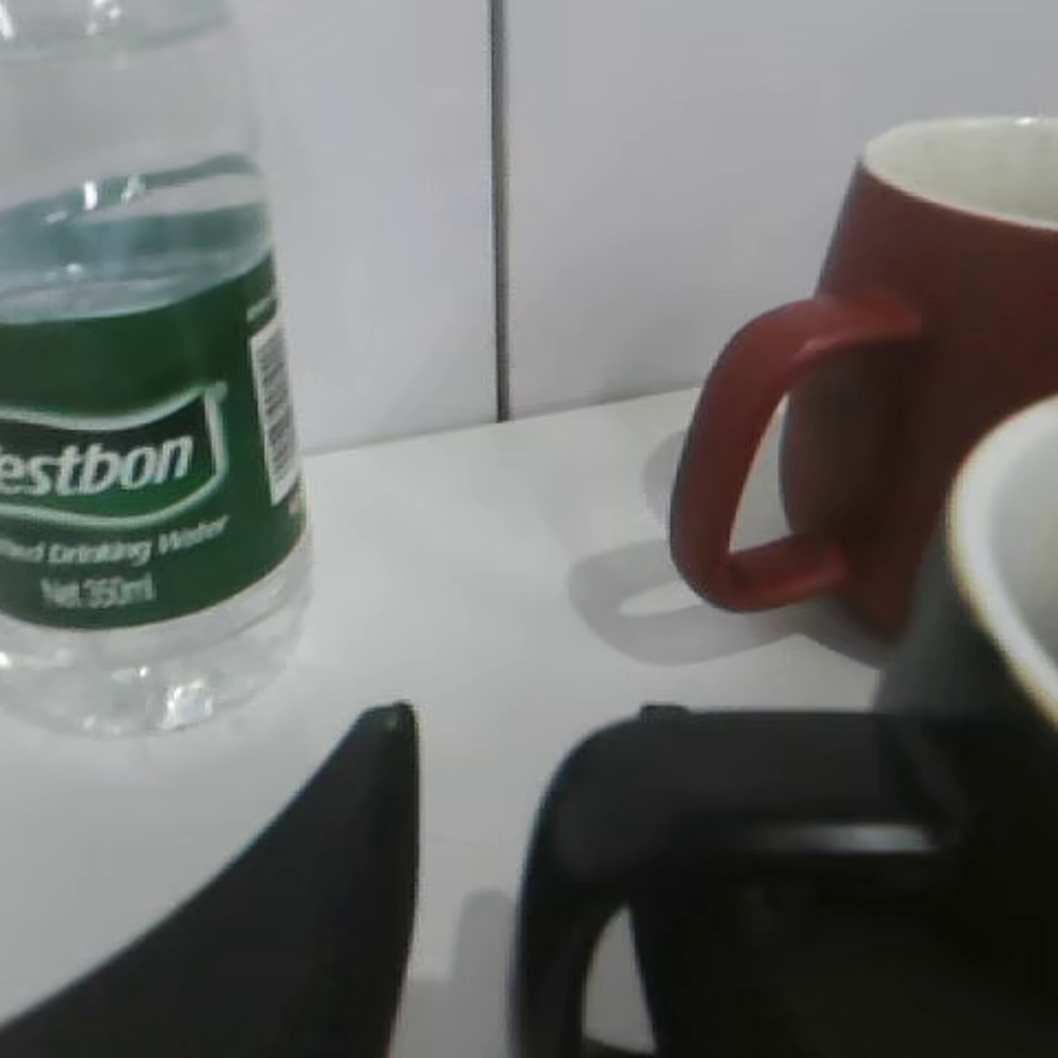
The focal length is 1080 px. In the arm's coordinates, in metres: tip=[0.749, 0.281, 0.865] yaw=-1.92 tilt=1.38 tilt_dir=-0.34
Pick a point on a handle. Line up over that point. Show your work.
Handle: at (565, 882)
Where the gripper would land: (524, 1038)
Offset right in the image ≈ 0.004 m
Offset up in the image ≈ -0.028 m (measured parallel to the ground, though from here the point appears above the landing spot)
Image right, in the arm's axes = (cos(yaw), sin(yaw)) = (cos(-1.92), sin(-1.92)) = (-0.342, -0.940)
Image up, in the arm's axes = (-sin(yaw), cos(yaw)) = (0.940, -0.342)
Move = offset right × image right + offset up × image up = 0.004 × (-0.342, -0.940) + (-0.028) × (0.940, -0.342) = (-0.028, 0.006) m
Target = tip + move = (0.749, 0.281) + (-0.028, 0.006) = (0.721, 0.287) m
Length of the move = √((-0.028)² + 0.006²) = 0.029 m
Lined up before the move (within 0.02 m)? 0.029 ≥ 0.02, so no
